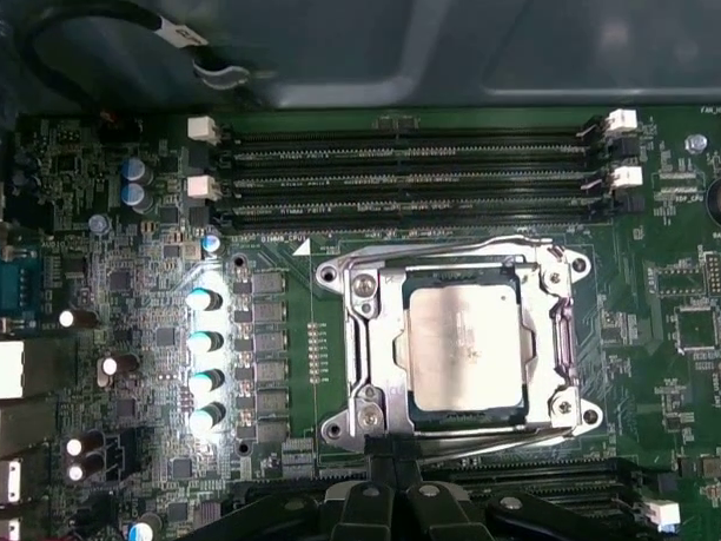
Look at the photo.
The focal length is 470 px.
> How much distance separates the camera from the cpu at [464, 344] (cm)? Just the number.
16.4
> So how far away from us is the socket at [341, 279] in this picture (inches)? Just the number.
6.7
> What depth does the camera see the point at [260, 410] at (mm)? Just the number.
160
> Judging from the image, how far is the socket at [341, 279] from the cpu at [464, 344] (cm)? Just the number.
5.0
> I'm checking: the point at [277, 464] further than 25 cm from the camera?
Nope.
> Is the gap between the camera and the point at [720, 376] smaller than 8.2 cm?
Nope.
